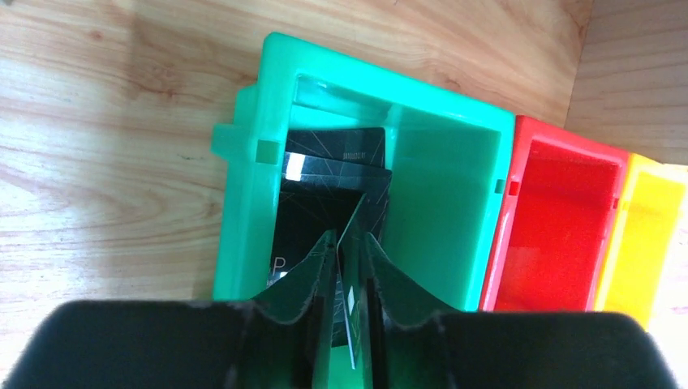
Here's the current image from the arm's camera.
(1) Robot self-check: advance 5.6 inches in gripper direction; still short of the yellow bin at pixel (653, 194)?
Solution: no
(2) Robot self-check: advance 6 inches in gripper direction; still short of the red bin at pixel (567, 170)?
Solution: no
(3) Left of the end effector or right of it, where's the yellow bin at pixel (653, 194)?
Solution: right
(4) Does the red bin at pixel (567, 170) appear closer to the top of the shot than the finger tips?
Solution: yes
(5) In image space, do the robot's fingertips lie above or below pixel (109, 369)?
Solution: above
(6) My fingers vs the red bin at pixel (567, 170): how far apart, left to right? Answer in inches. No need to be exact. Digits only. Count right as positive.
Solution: 6
